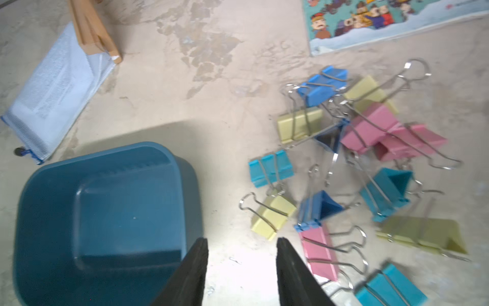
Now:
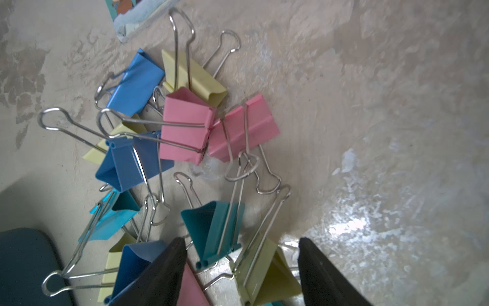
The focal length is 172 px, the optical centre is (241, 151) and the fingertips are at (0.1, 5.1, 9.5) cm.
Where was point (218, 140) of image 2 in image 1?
[396, 144]
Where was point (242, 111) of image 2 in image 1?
[406, 130]
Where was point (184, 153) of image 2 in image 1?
[357, 145]
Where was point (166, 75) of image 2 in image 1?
[353, 89]
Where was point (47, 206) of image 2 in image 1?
[200, 148]
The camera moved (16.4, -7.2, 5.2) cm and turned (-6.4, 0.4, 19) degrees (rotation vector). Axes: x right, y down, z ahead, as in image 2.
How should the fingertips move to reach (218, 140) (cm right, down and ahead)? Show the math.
Same point in image 1: (396, 144)
Lens distortion: small
Without the rotation = (396, 144) rotated by (6.4, -0.4, -19) degrees = (384, 74)
Parallax in x = 384 - 218 = 166 px
Pixels from centre = 384 - 241 = 143 px
Depth = (focal length × move right - pixels from centre × move ahead) / parallax = (172 × 16.4 - 143 × 5.2) / 166 = (2820.8 - 743.6) / 166 = 2077.2 / 166 = 12.5 cm
Right of the camera = (x - centre x) × depth / focal length = (218 - 241) × 12.5 / 172 = -1.7 cm
Down from the camera = (y - centre y) × depth / focal length = (140 - 151) × 12.5 / 172 = -0.8 cm
From the fingertips = (right, down, depth) - fingertips = (-1.7, -0.8, 12.5) - (0.1, 5.1, 9.5) = (-1.8, -5.9, 3.0) cm
Would closing now pinch that exact spot? no
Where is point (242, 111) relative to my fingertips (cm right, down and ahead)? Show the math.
Same point in image 1: (406, 130)
Lens distortion: small
Without the rotation = (406, 130) rotated by (6.4, -0.4, -19) degrees = (390, 56)
Parallax in x = 390 - 242 = 148 px
Pixels from centre = 390 - 241 = 149 px
Depth = (focal length × move right - pixels from centre × move ahead) / parallax = (172 × 16.4 - 149 × 5.2) / 148 = (2820.8 - 774.8) / 148 = 2046 / 148 = 13.8 cm
Right of the camera ≈ 0.1 cm
Down from the camera ≈ -3.0 cm
From the fingertips = (right, down, depth) - fingertips = (0.1, -3.0, 13.8) - (0.1, 5.1, 9.5) = (0.0, -8.1, 4.3) cm
Would closing now pinch that exact spot? no
